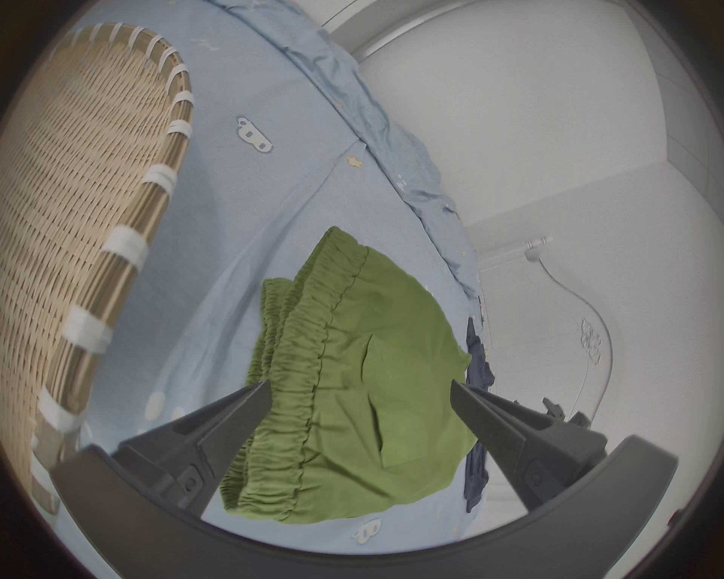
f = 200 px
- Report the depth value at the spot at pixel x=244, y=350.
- I'd estimate 4.4 inches.
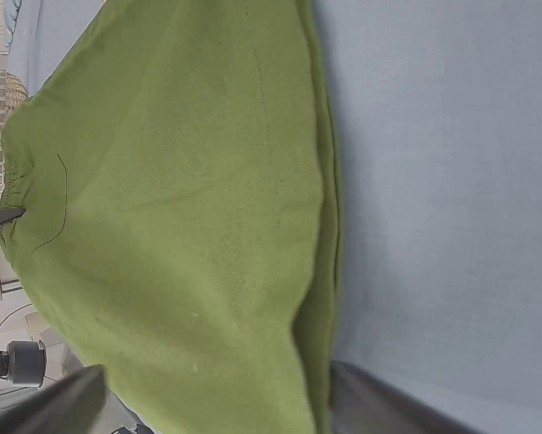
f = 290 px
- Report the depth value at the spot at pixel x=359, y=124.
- I'd estimate 3.7 inches.
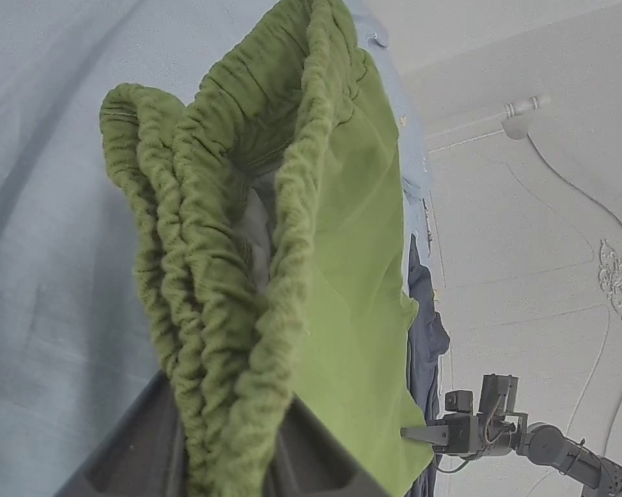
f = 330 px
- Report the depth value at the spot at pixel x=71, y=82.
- I'd estimate 3.6 inches.
